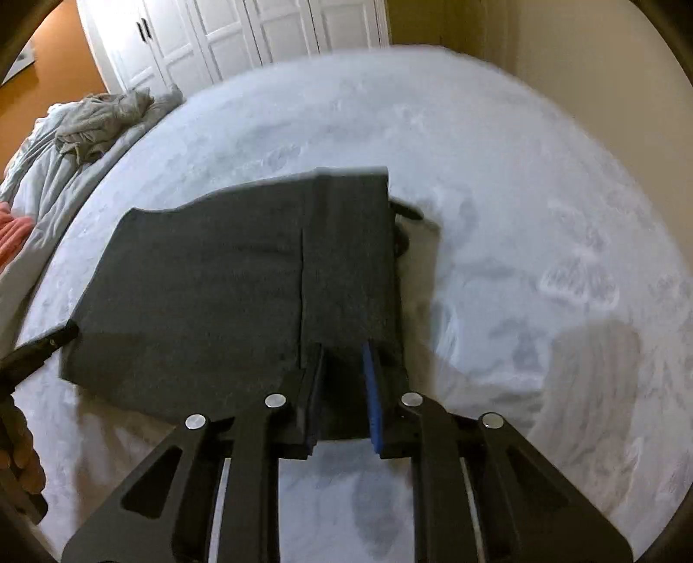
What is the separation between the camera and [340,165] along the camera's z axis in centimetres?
27.1

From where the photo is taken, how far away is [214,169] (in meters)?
0.330

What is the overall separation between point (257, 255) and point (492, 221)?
0.186 metres

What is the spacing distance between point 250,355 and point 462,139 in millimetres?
328

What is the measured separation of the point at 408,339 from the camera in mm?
153

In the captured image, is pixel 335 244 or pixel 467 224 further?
pixel 467 224

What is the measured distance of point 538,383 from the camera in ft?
0.396

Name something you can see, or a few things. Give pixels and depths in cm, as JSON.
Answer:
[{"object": "pants", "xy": [208, 295], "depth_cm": 16.2}]

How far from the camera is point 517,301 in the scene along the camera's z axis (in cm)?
15.3

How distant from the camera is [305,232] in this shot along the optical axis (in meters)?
0.169

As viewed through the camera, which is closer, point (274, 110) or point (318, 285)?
point (318, 285)

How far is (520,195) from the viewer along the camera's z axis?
0.686ft

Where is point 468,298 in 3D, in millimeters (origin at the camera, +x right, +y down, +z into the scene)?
(81, 10, 161)

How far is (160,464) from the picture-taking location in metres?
0.047

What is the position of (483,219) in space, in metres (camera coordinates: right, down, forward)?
(0.115, -0.052, 0.197)

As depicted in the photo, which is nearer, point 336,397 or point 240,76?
point 336,397

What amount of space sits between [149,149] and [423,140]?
2.406ft

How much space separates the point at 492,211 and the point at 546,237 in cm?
5.5
